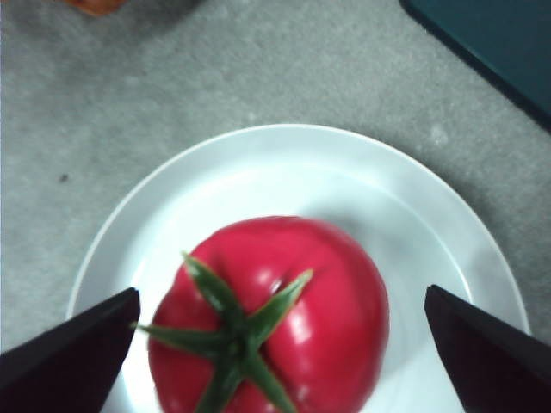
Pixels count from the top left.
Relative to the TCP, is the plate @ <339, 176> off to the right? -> Yes.
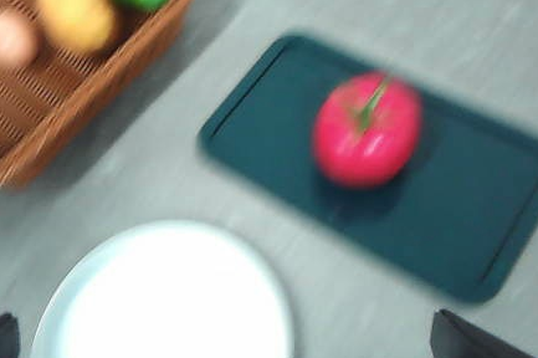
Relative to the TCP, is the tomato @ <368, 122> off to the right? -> Yes.
